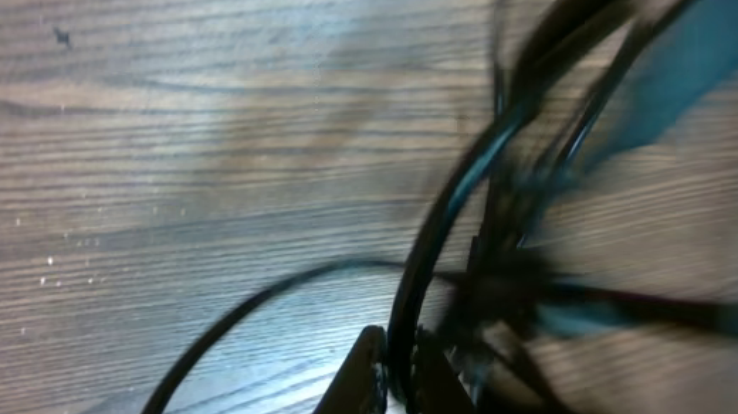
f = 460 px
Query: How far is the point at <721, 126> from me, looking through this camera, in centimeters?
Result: about 28.8 centimeters
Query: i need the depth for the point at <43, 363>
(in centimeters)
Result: about 24.8 centimeters
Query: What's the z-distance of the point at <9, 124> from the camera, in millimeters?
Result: about 217 millimeters
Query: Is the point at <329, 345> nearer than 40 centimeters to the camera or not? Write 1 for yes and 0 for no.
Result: 1
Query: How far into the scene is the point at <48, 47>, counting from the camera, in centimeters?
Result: about 21.2 centimeters
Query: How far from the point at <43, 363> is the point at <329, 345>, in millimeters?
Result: about 144 millimeters
